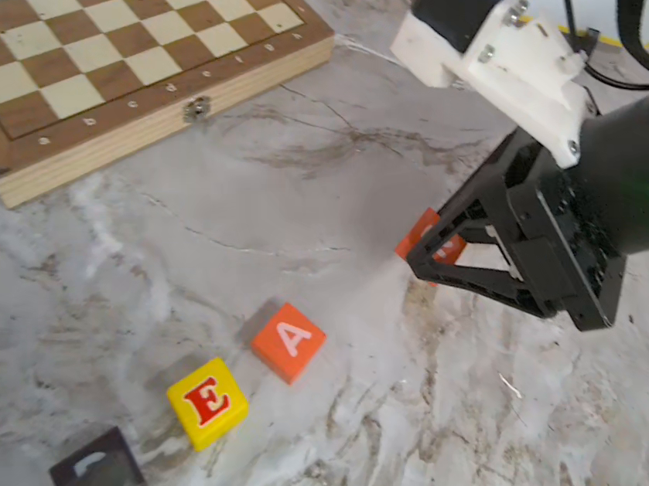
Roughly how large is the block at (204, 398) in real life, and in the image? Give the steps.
Real size ≈ 3.2 cm
Edges: (189, 375), (226, 432)
Size in the image = √((226 - 189)² + (432 - 375)²) = 68 px
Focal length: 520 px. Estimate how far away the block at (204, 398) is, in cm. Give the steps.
Distance = focal length · real size / size in the image = 520 · 3.2 / 68 = 24.5 cm
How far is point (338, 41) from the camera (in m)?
0.445
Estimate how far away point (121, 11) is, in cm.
35.8
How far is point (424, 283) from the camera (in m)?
0.342
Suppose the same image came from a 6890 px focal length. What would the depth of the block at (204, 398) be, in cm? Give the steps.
Distance = focal length · real size / size in the image = 6890 · 3.2 / 68 = 324.2 cm
